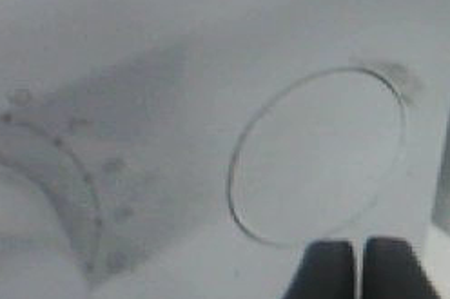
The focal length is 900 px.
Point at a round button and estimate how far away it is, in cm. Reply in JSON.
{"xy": [316, 154], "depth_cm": 15.5}
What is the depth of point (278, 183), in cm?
15.4
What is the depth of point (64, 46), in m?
0.121
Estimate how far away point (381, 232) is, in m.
0.175
